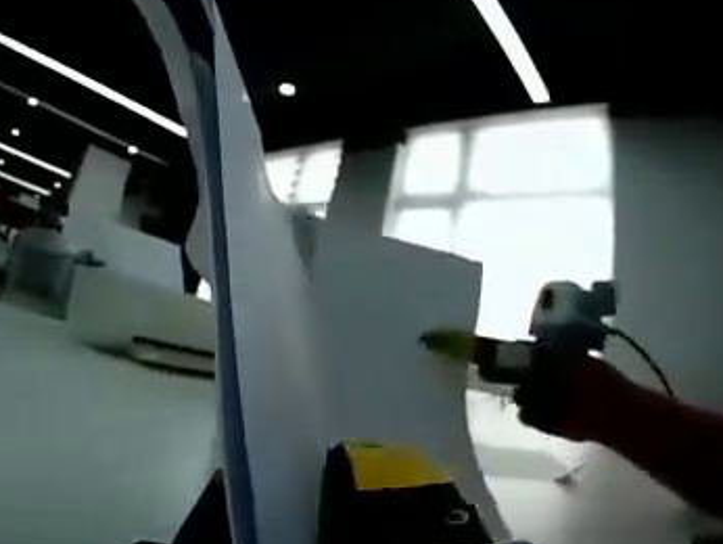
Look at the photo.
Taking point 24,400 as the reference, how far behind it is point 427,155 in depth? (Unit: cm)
313
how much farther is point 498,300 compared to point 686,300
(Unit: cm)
75
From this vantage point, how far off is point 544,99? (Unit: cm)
250
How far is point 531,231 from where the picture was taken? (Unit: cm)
273
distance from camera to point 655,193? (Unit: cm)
225
